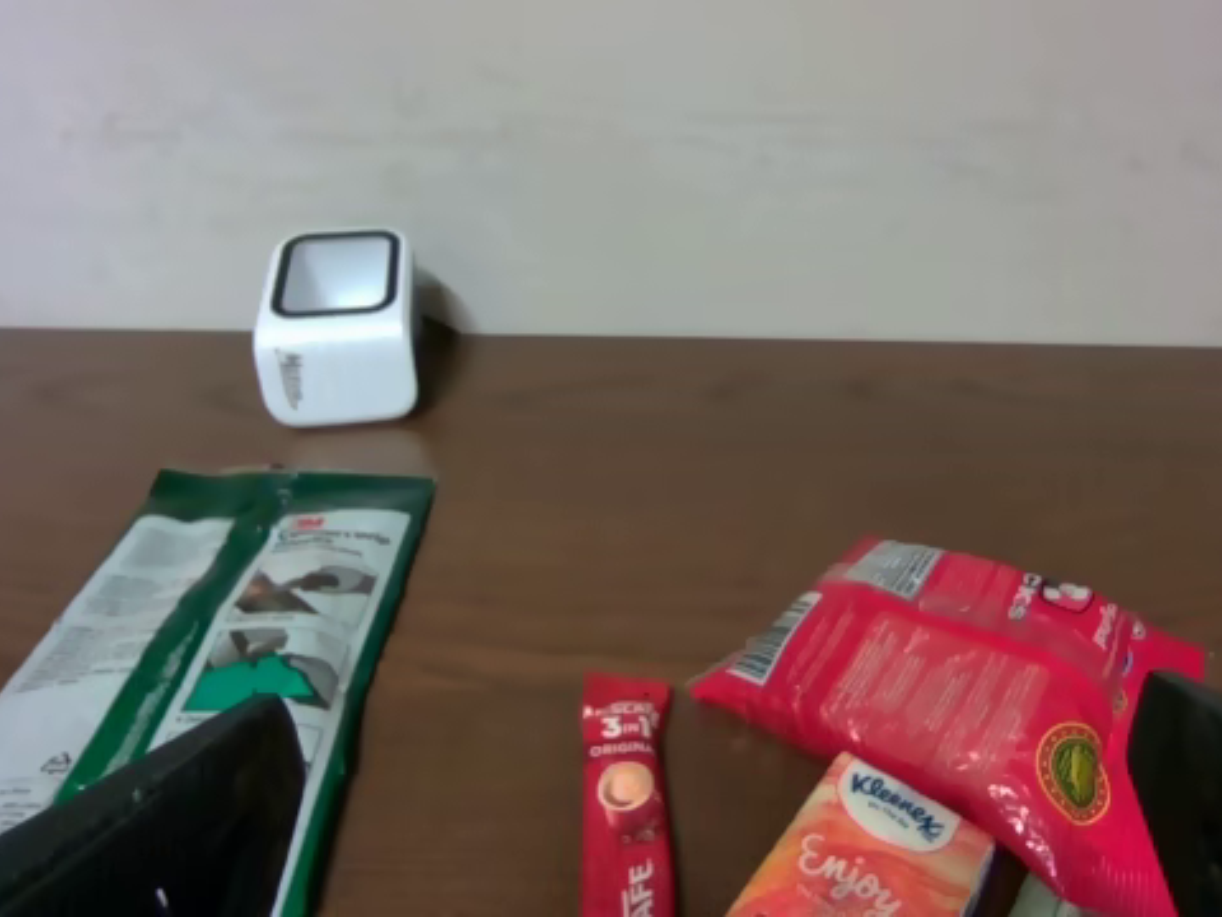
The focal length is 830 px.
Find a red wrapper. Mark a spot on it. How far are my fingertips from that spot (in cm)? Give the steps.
Where the fingertips would meet: at (695, 758), depth ≈ 9.5 cm
Red wrapper: at (622, 704), depth ≈ 29.9 cm
Forward = object depth - fingertip depth = 29.9 - 9.5 = 20.4 cm
Right of the fingertips ≈ -2.7 cm
Down from the fingertips ≈ 5.5 cm
Total distance = √(forward² + right² + down²) = √(20.4² + (-2.7)² + 5.5²) = 21.3 cm
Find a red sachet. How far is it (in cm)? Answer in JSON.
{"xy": [950, 666], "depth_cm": 27.5}
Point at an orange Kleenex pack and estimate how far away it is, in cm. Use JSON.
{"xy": [877, 854], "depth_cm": 23.1}
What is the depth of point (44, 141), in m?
0.553
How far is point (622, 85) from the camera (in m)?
0.523
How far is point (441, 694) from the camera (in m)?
0.319
